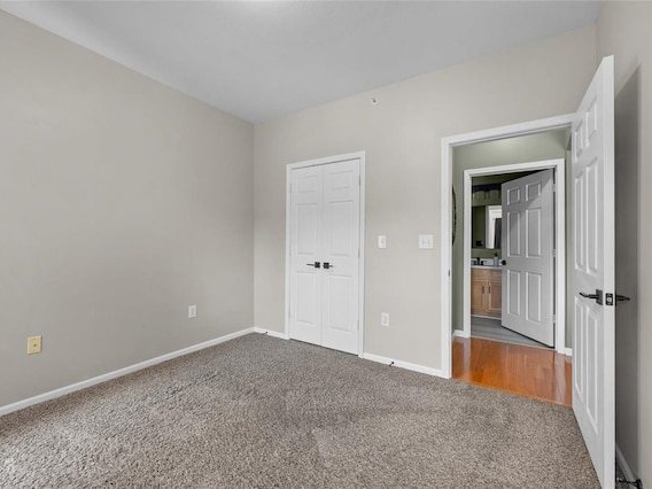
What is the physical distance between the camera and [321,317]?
3434 mm

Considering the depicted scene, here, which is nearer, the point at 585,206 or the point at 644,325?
the point at 644,325

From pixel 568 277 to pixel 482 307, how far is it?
177cm

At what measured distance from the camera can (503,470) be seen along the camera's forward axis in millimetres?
1577

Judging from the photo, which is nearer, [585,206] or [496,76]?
[585,206]

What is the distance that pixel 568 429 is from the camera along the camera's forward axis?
1.90 metres

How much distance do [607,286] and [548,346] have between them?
258 cm

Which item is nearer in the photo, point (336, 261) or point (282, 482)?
point (282, 482)

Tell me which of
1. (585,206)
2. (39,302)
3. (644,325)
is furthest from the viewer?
(39,302)

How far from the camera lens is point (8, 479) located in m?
1.51

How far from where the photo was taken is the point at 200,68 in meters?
2.68

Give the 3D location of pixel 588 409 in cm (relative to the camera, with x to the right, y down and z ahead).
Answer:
(139, 87, 166)

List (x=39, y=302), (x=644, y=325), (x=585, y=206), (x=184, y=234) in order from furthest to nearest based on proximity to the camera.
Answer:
(x=184, y=234) > (x=39, y=302) > (x=585, y=206) > (x=644, y=325)

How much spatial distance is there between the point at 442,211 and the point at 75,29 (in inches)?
120

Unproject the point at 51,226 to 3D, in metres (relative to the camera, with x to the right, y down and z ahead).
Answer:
(-1.98, -0.13, 2.26)

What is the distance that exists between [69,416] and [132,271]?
113 cm

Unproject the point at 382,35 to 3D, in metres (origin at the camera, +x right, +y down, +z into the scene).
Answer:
(0.41, -1.50, 2.24)

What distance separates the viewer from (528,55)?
7.66ft

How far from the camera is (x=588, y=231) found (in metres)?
1.65

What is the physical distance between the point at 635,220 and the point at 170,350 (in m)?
3.56

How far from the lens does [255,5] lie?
76.4 inches

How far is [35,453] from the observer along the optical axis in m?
1.68

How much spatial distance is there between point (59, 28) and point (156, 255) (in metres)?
1.80
